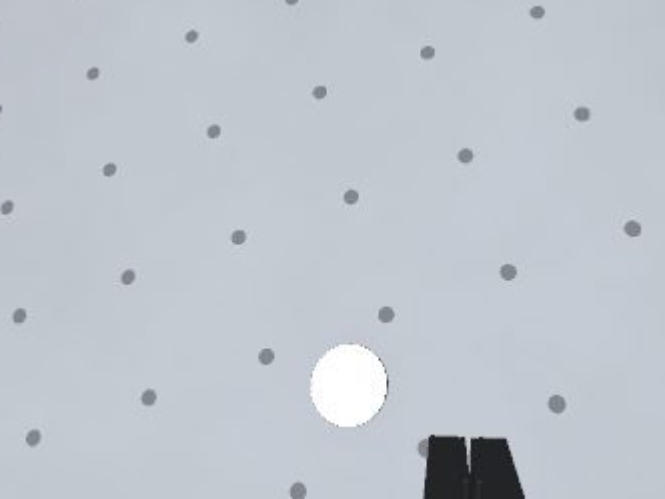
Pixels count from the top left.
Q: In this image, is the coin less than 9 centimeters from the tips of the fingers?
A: Yes.
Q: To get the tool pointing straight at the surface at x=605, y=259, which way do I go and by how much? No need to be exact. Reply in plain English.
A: Aiming the tool tip at the surface at x=605, y=259 without moving forward requires 5 centimeters right and 2 centimeters up.
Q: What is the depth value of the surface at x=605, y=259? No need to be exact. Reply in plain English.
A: The distance from the camera to the surface at x=605, y=259 comes out to 20 centimeters.
